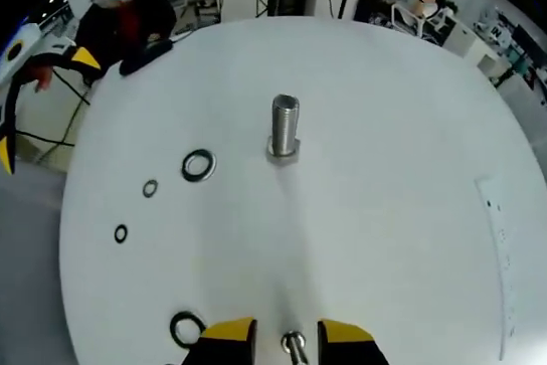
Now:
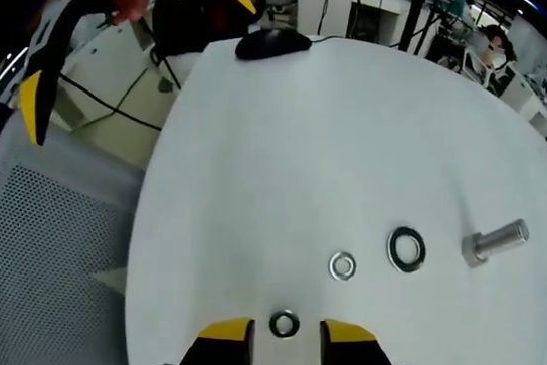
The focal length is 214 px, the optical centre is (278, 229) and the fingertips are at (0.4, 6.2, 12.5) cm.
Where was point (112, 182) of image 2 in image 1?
[52, 188]
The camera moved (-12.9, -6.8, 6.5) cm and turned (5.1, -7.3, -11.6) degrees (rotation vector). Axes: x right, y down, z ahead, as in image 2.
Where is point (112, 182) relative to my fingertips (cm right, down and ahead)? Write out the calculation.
In image 1: (52, 188)
Lens distortion: too large to triangulate
Estimated depth ≈ 15.4 cm
Right of the camera ≈ -15.7 cm
Down from the camera ≈ -4.4 cm
From the fingertips = (right, down, depth) - fingertips = (-15.7, -4.4, 15.4) - (0.4, 6.2, 12.5) = (-16.1, -10.6, 2.9) cm
Between the fingers? no
